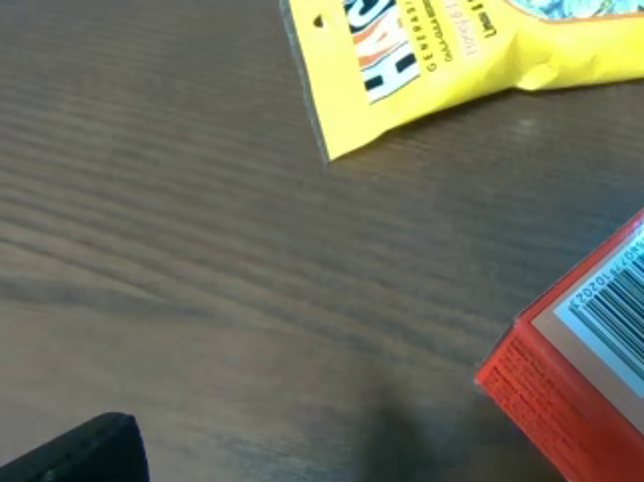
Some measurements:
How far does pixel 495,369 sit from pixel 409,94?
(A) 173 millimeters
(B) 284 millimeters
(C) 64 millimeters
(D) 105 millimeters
(D)

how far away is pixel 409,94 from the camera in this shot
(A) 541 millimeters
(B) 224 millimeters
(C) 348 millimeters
(B)

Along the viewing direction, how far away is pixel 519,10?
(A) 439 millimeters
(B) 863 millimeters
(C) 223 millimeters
(C)

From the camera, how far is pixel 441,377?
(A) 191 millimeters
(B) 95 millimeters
(A)

